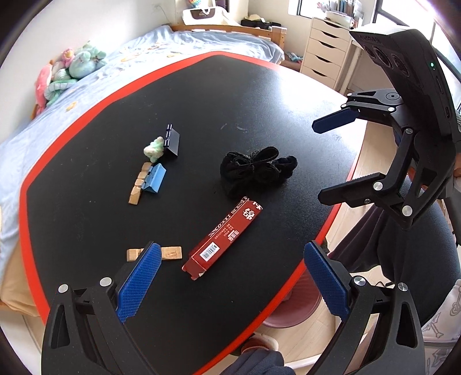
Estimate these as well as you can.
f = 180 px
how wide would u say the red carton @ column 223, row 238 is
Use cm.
2.0 centimeters
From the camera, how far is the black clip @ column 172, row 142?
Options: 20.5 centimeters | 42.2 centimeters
20.5 centimeters
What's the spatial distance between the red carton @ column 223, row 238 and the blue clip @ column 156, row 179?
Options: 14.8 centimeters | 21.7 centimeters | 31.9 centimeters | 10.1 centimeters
10.1 centimeters
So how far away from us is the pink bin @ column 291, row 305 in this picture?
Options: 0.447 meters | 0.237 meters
0.447 meters
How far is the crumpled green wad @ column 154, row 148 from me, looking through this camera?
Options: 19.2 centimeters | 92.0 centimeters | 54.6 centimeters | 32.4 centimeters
19.2 centimeters
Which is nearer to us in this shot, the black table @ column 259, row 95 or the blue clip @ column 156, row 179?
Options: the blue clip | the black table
the blue clip
